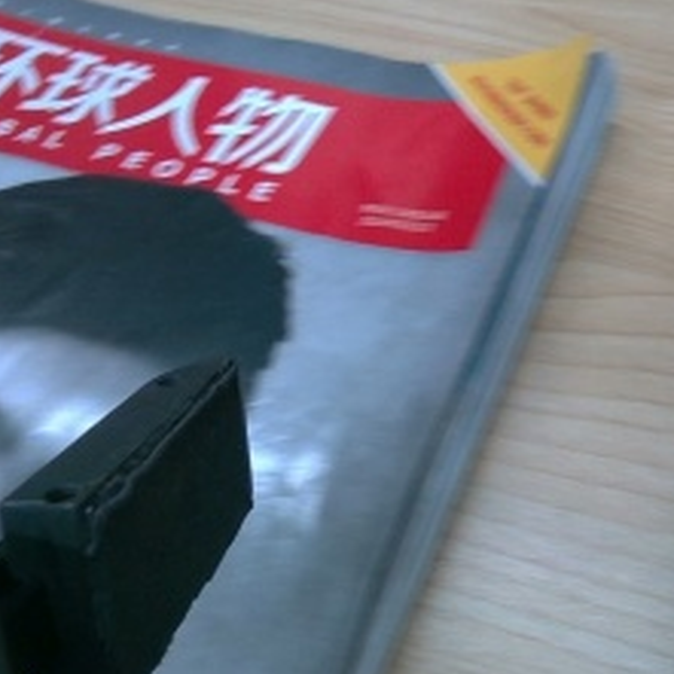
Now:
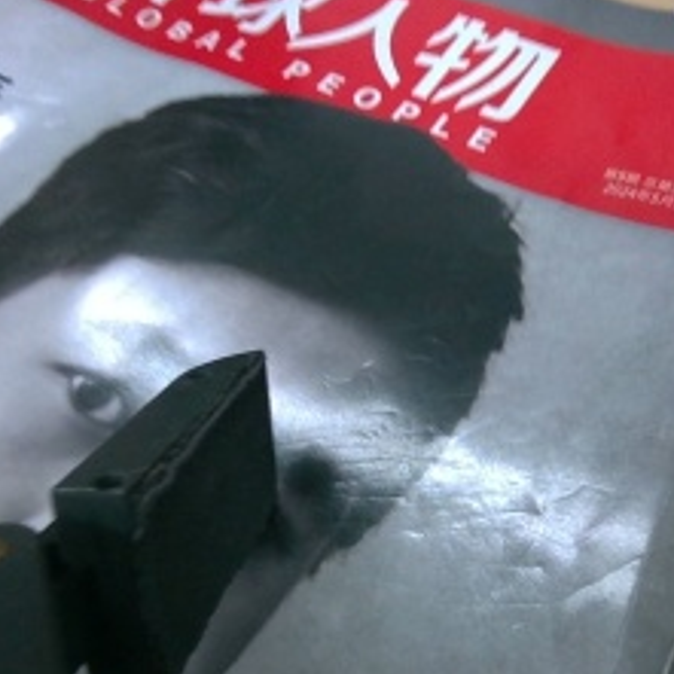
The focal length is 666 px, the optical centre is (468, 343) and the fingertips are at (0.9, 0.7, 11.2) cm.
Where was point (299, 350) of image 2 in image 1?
[101, 389]
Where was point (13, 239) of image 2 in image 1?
out of view
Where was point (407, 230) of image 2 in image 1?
[198, 278]
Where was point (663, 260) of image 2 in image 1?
[402, 276]
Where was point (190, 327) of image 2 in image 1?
[6, 384]
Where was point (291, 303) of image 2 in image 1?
[95, 351]
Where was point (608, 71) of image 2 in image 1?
[371, 122]
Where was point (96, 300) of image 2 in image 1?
out of view
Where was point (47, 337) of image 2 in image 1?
out of view
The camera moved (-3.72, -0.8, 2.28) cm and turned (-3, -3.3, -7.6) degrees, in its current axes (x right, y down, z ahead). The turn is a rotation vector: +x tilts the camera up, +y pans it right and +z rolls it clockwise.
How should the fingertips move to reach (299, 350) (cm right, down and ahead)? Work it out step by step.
In image 1: (101, 389)
Lens distortion: small
Without the rotation = (101, 389) rotated by (3, 3.3, 7.6) degrees = (149, 308)
Parallax in x = 149 - 299 = -150 px
Pixels from centre = 149 - 468 = -319 px
Depth = (focal length × move right - pixels from centre × move ahead) / parallax = (666 × (-3.72) - (-319) × 2.28) / (-150) = (-2477.52 - (-727.32)) / (-150) = -1750.2 / (-150) = 11.7 cm
Right of the camera = (x - centre x) × depth / focal length = (299 - 468) × 11.7 / 666 = -3.0 cm
Down from the camera = (y - centre y) × depth / focal length = (350 - 343) × 11.7 / 666 = 0.1 cm
From the fingertips = (right, down, depth) - fingertips = (-3.0, 0.1, 11.7) - (0.9, 0.7, 11.2) = (-3.9, -0.6, 0.5) cm
If I closed now, would that point be between the fingertips? maybe
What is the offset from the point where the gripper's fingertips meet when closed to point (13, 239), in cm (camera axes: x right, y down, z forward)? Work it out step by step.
In image 1: out of view, so can't triangulate
Estimated depth ≈ 13.0 cm
Right of the camera = (x - centre x) × depth / focal length = (13 - 468) × 13.0 / 666 = -8.9 cm
Down from the camera = (y - centre y) × depth / focal length = (239 - 343) × 13.0 / 666 = -2.0 cm
From the fingertips = (right, down, depth) - fingertips = (-8.9, -2.0, 13.0) - (0.9, 0.7, 11.2) = (-9.8, -2.7, 1.8) cm
If I closed now, would that point be between the fingertips? no
